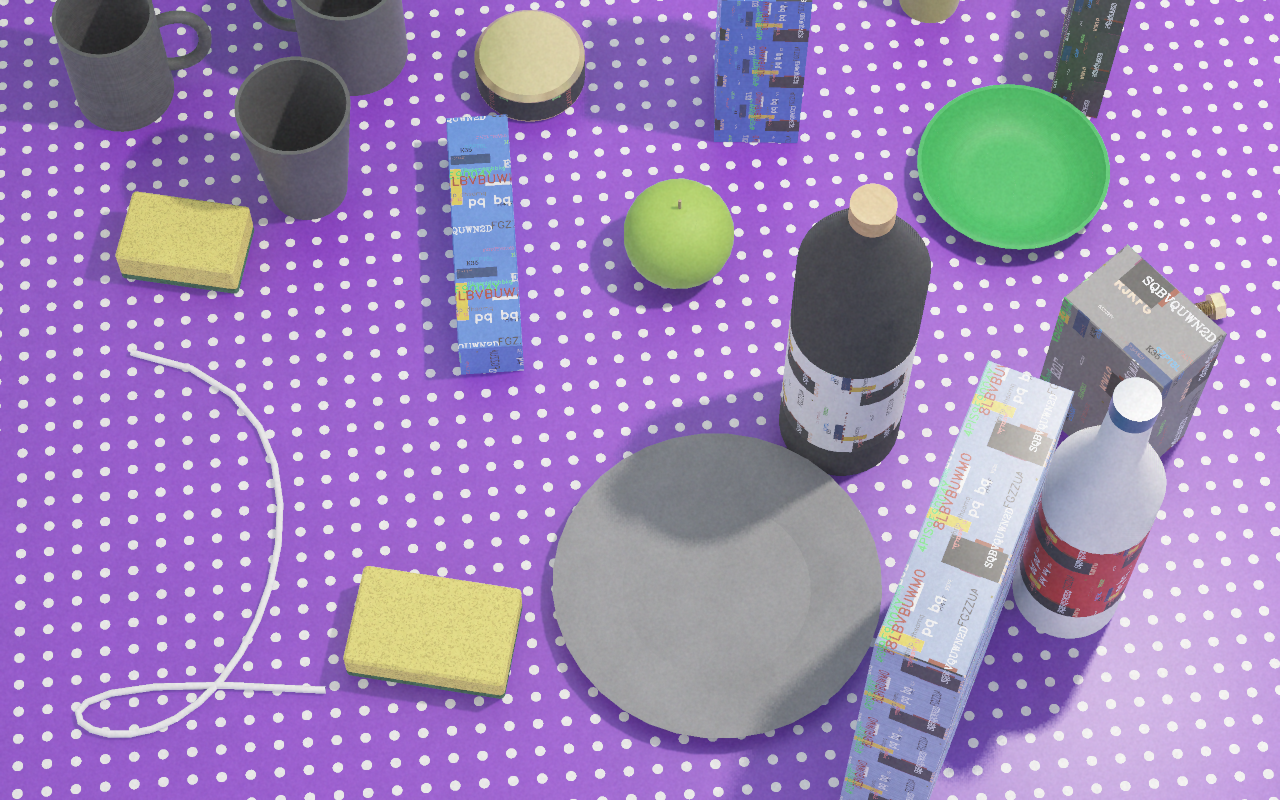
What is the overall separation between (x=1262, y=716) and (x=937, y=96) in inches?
21.51

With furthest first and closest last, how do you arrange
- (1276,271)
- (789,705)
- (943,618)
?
(1276,271)
(789,705)
(943,618)

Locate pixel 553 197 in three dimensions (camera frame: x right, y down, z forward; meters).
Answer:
(-0.066, -0.154, 2.066)

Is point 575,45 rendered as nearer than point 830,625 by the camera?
No

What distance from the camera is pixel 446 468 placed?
6.443ft

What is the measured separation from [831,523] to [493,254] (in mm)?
319

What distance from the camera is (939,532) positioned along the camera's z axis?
1599mm

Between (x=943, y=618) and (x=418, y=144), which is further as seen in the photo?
(x=418, y=144)

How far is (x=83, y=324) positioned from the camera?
201.5cm

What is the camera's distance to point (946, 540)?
5.239ft

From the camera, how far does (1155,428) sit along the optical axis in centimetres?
188.8

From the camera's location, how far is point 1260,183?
81.65 inches

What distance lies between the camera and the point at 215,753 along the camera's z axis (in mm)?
1867

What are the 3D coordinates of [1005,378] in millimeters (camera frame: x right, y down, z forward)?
(222, -13, 1645)

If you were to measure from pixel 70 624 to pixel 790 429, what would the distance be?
528 millimetres

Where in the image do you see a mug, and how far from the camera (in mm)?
(129, 72), 2025 mm

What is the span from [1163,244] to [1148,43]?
18.1cm

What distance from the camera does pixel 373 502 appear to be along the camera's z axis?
1952 millimetres
